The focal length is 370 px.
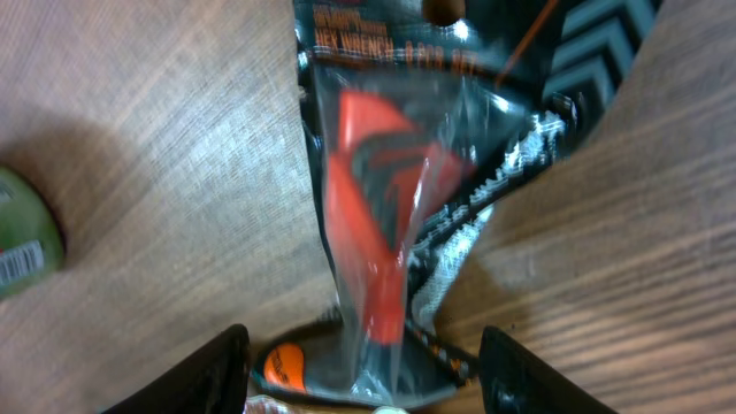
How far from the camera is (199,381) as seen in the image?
0.219 feet

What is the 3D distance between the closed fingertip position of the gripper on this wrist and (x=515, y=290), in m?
0.052

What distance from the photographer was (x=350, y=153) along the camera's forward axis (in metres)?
0.085

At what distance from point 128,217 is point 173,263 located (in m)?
0.028

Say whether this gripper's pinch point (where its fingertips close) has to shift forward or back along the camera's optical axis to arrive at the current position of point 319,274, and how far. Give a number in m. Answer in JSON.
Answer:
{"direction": "forward", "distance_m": 0.045}

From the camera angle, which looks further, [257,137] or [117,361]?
[117,361]

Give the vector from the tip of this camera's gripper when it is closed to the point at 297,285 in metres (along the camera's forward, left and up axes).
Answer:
(0.051, 0.026, 0.004)

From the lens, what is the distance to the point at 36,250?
0.172m

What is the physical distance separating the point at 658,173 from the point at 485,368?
64mm

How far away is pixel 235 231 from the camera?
0.479ft

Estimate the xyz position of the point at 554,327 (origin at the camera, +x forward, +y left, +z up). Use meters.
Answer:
(0.116, -0.059, -0.038)

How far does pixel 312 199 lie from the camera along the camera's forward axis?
0.128 metres

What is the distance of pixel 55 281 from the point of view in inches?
8.07

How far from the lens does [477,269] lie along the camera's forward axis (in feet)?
0.385

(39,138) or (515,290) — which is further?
(39,138)

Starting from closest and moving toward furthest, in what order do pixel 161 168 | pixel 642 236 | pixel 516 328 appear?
1. pixel 642 236
2. pixel 516 328
3. pixel 161 168

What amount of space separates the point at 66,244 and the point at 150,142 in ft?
0.308

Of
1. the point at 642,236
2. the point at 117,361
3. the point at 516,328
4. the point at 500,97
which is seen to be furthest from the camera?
the point at 117,361

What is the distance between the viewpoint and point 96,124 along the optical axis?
149 millimetres

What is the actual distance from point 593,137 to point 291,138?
8.7 cm

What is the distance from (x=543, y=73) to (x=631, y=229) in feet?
0.177

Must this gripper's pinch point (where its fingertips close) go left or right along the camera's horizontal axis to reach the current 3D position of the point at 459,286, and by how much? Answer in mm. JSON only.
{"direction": "right", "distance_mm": 31}

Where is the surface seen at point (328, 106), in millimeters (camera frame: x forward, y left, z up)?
(85, 8, 23)

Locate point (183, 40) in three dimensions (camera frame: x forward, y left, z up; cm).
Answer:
(12.2, 6.0, 5.4)

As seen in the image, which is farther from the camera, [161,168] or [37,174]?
[37,174]

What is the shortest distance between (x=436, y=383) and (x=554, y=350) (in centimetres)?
4.9

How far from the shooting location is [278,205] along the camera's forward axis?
13.4 cm
